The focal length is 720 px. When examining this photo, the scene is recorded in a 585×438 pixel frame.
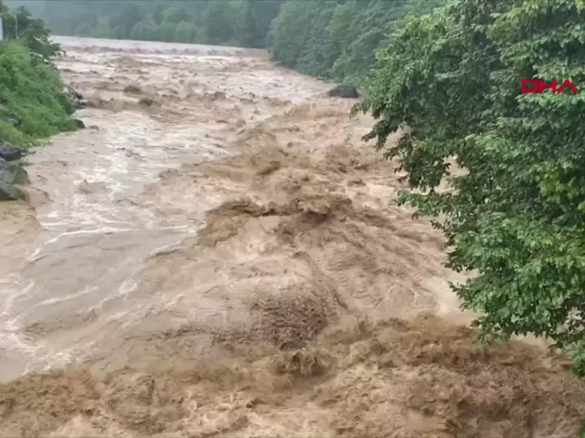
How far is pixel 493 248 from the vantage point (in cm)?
597

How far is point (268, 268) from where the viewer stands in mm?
11902

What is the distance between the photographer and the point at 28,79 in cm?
2418

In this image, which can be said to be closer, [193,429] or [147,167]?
[193,429]

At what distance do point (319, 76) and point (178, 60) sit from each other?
10.8 metres

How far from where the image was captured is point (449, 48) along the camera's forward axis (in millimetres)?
8463

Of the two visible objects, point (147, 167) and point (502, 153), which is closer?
point (502, 153)

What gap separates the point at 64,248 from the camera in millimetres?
12764

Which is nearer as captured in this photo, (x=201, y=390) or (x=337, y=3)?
(x=201, y=390)

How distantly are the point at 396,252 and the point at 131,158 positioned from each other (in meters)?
9.42

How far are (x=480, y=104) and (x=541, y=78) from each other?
1.92 m

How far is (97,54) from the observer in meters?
49.2

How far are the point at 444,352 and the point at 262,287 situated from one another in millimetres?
3041

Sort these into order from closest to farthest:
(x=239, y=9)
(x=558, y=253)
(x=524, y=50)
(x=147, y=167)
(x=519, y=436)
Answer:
(x=558, y=253), (x=524, y=50), (x=519, y=436), (x=147, y=167), (x=239, y=9)

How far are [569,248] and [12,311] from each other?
819 centimetres

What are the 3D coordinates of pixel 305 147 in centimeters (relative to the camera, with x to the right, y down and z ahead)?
(39, -219, 2189)

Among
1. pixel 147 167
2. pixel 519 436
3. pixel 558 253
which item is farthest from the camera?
pixel 147 167

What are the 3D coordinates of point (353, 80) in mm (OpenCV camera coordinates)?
(3133, -7167, 36822)

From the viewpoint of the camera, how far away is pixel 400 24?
10.7 m

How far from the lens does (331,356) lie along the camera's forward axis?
9.71m

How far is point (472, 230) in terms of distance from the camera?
707cm

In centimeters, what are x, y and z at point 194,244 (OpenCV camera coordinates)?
(-178, 47, 1306)

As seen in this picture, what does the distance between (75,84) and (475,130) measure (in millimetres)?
27077
